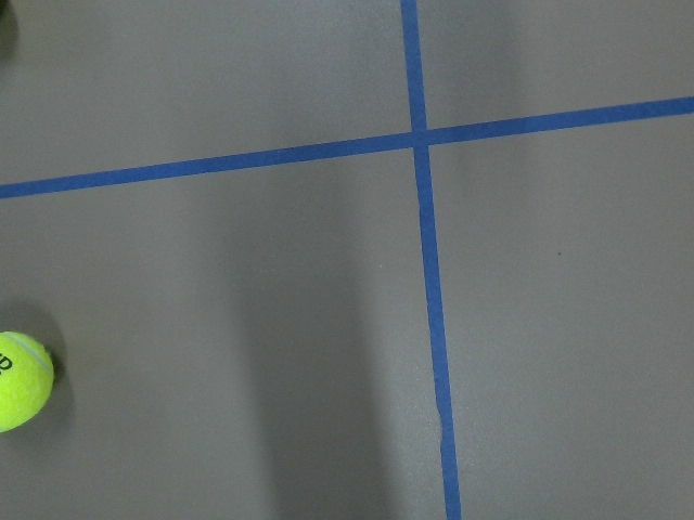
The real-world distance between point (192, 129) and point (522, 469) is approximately 32.5 cm.
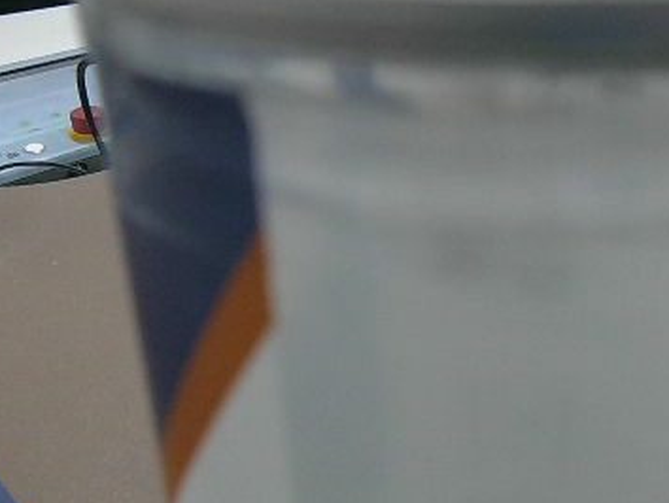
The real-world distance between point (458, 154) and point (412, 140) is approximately 0.8 cm.
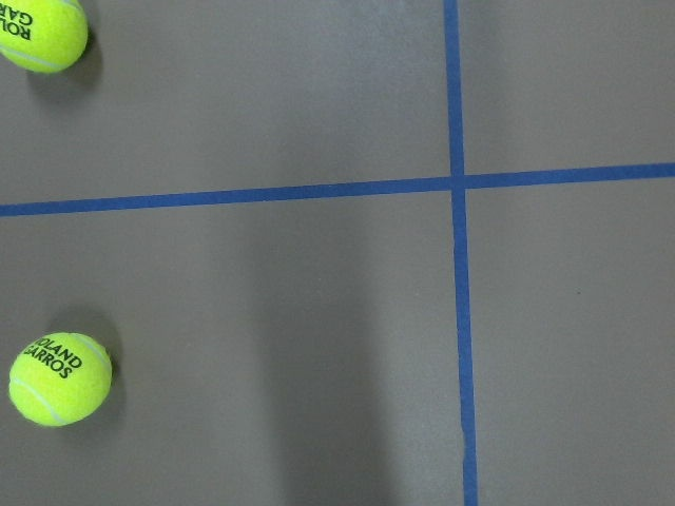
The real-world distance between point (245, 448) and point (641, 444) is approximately 29.6 cm.
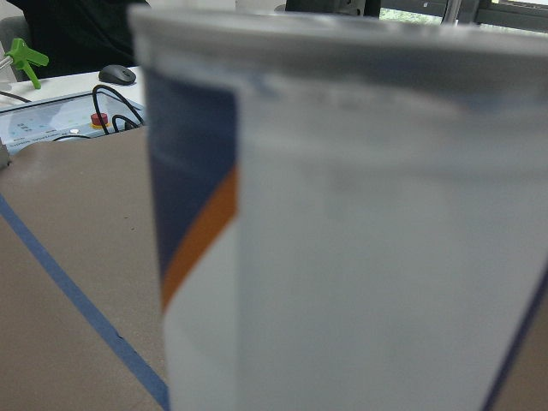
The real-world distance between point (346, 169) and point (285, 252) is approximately 4.0 cm.
